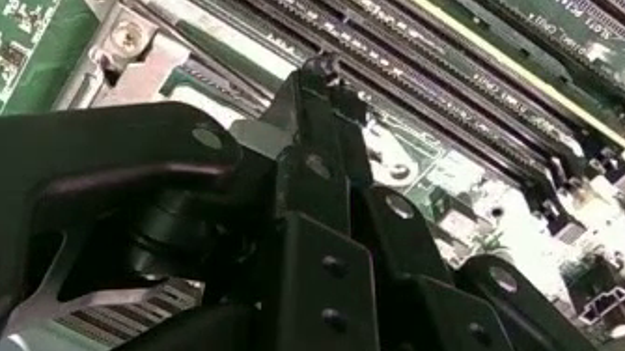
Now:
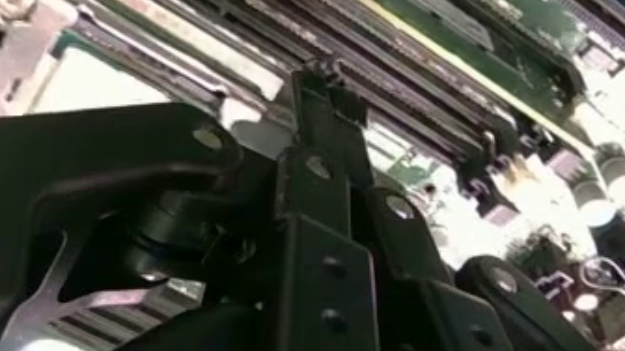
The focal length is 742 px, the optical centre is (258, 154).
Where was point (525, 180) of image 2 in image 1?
[593, 200]
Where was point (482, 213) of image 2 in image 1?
[552, 232]
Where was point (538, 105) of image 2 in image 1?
[615, 128]
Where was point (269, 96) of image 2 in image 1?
hidden
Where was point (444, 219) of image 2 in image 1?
[509, 239]
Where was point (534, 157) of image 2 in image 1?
[600, 179]
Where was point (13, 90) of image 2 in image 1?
hidden
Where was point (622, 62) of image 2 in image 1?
out of view
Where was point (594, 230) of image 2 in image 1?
out of view
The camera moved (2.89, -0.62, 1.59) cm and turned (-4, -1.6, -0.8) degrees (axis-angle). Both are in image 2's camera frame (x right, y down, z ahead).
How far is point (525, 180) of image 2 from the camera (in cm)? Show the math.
Match in image 1: (593, 200)
Lens distortion: small
Corrected for the turn = (593, 200) rotated by (4, 1.6, 0.8) degrees = (617, 153)
Parallax in x = 617 - 525 = 92 px
Pixels from centre = 617 - 258 = 359 px
Depth = (focal length * move right - pixels from centre * move ahead) / parallax = (742 * 2.89 - 359 * 1.59) / 92 = (2144.38 - 570.81) / 92 = 1573.57 / 92 = 17.1 cm
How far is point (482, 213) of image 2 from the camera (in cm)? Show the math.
Match in image 1: (552, 232)
Lens distortion: small
Corrected for the turn = (552, 232) rotated by (4, 1.6, 0.8) degrees = (574, 185)
Parallax in x = 574 - 482 = 92 px
Pixels from centre = 574 - 258 = 316 px
Depth = (focal length * move right - pixels from centre * move ahead) / parallax = (742 * 2.89 - 316 * 1.59) / 92 = (2144.38 - 502.44) / 92 = 1641.94 / 92 = 17.8 cm
